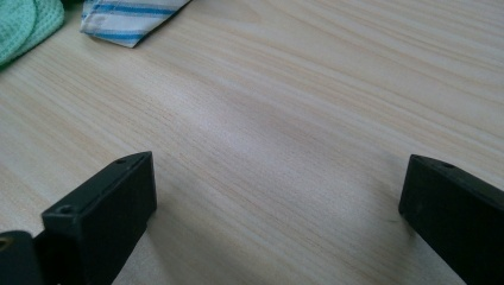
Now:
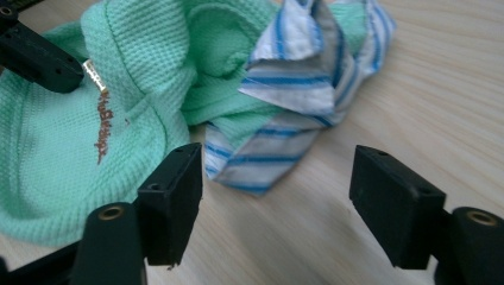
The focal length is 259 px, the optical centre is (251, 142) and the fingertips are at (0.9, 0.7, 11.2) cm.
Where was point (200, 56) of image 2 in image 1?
out of view
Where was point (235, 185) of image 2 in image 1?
[107, 34]
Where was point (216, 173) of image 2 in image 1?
[85, 18]
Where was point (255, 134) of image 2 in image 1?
out of view
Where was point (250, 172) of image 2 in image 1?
[120, 21]
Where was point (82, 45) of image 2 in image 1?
out of view
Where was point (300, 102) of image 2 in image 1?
out of view
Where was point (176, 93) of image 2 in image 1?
out of view
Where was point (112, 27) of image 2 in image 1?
out of view
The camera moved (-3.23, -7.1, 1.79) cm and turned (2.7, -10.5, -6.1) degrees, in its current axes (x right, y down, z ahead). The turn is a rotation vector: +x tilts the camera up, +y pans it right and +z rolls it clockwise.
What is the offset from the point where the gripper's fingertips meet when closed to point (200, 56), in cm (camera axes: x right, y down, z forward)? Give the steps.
Match in image 1: out of view, so can't triangulate
Depth: about 14.7 cm
Right of the camera = (x - centre x) * depth / focal length = (200 - 251) * 14.7 / 259 = -2.9 cm
Down from the camera = (y - centre y) * depth / focal length = (56 - 142) * 14.7 / 259 = -4.9 cm
From the fingertips = (right, down, depth) - fingertips = (-2.9, -4.9, 14.7) - (0.9, 0.7, 11.2) = (-3.8, -5.6, 3.5) cm
Would the fingertips close on that exact spot? no
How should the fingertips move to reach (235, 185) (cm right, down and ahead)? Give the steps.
Match in image 1: (107, 34)
Lens distortion: small
Without the rotation = (107, 34) rotated by (-2.7, 10.5, 6.1) degrees = (176, 45)
Disparity in y = 45 - 185 = -140 px
Pixels from centre = 45 - 142 = -97 px
Depth = (focal length * move down - pixels from centre * move ahead) / disparity = (259 * (-7.1) - (-97) * 1.79) / (-140) = (-1838.9 - (-173.63)) / (-140) = -1665.27 / (-140) = 11.9 cm
Right of the camera = (x - centre x) * depth / focal length = (235 - 251) * 11.9 / 259 = -0.7 cm
Down from the camera = (y - centre y) * depth / focal length = (185 - 142) * 11.9 / 259 = 2.0 cm
From the fingertips = (right, down, depth) - fingertips = (-0.7, 2.0, 11.9) - (0.9, 0.7, 11.2) = (-1.6, 1.3, 0.7) cm
Would the fingertips close on that exact spot? maybe
